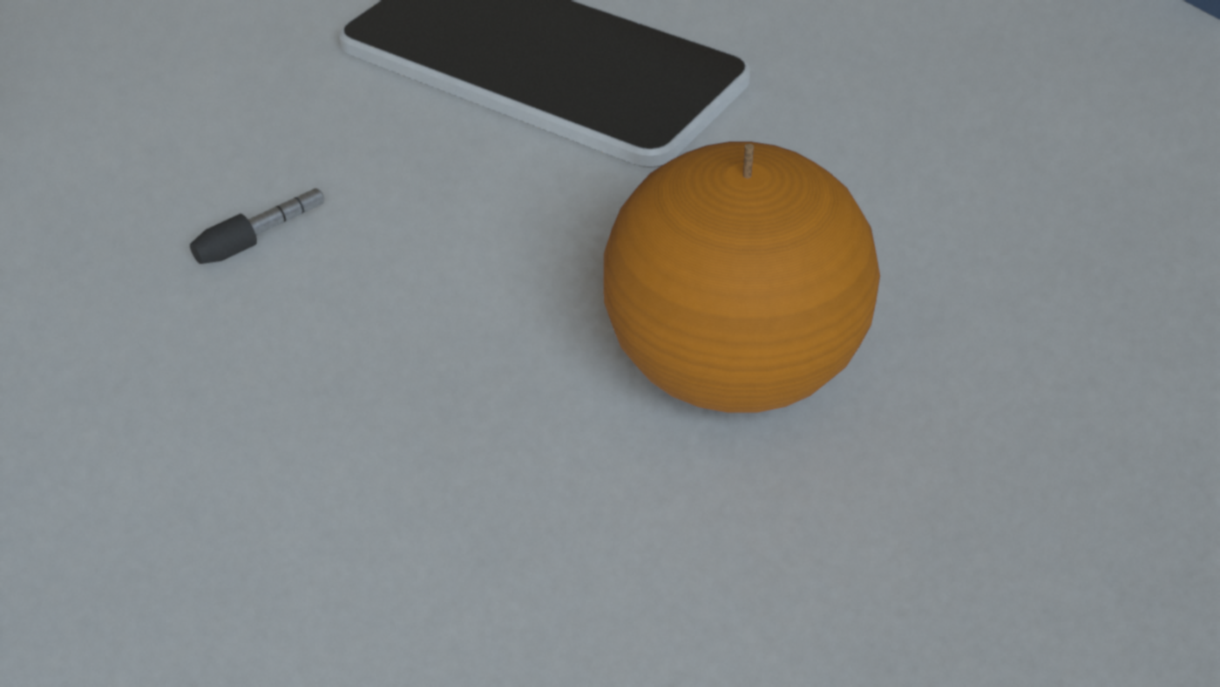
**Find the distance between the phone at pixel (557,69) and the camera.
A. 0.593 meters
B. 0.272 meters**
A.

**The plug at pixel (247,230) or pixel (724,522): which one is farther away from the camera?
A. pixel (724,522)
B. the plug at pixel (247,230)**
B.

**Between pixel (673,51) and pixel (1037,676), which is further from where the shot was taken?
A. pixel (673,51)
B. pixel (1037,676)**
A.

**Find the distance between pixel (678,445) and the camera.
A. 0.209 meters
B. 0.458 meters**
B.

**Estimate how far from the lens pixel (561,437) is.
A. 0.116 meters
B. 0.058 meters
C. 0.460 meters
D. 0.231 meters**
C.

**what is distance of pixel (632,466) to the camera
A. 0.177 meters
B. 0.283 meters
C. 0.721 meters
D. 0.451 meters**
D.

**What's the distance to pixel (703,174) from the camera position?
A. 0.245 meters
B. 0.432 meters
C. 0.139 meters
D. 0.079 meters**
B.

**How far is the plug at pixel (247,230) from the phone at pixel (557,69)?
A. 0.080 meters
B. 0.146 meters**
B.

